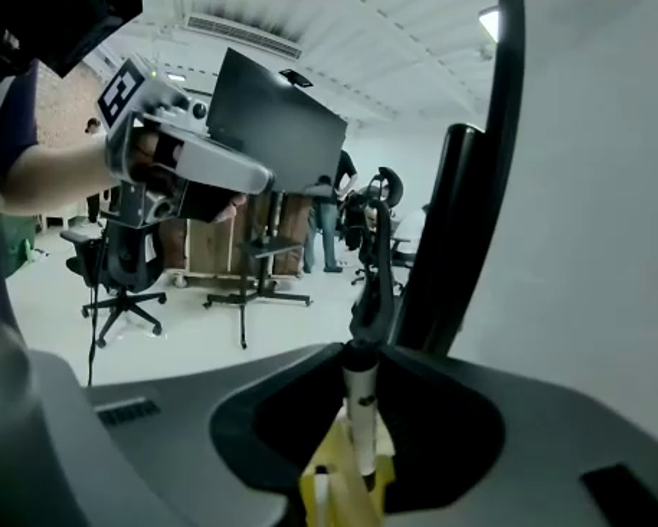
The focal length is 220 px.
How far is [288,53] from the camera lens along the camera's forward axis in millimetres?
1921

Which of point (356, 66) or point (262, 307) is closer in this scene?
point (262, 307)

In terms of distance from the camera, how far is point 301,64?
263.1cm

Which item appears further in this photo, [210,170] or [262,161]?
[262,161]

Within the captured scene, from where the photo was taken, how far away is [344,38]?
1.806 meters

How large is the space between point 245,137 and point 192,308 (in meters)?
1.401

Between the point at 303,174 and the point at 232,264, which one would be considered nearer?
the point at 303,174

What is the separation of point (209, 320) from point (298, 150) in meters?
1.453

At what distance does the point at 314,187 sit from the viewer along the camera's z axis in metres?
1.765

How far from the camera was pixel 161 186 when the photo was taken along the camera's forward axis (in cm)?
18.1

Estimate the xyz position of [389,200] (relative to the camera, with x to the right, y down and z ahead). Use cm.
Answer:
(22.5, -23.5, 76.8)

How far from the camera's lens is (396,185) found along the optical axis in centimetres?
76.2

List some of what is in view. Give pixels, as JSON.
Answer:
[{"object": "marker", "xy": [359, 422]}]

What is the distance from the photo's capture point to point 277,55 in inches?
75.41

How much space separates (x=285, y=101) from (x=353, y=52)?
6.820 feet

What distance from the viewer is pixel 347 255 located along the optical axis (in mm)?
3717

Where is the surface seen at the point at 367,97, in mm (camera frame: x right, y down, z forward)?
(669, -3184, 3390)

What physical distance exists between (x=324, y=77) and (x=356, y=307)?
3.866 meters
